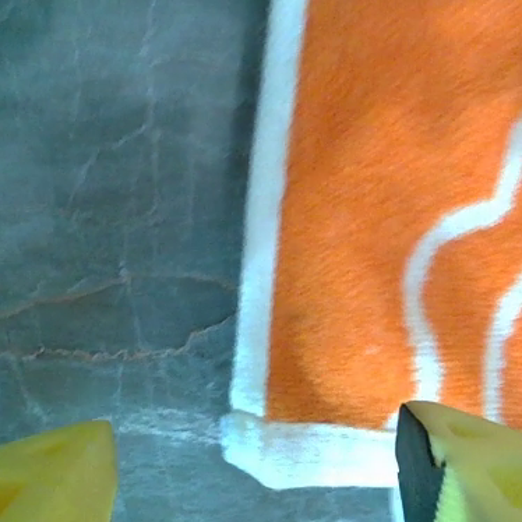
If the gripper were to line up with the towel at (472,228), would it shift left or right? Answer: right
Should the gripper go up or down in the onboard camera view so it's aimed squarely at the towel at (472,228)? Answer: up
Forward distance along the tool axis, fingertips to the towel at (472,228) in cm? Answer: 4.1 cm
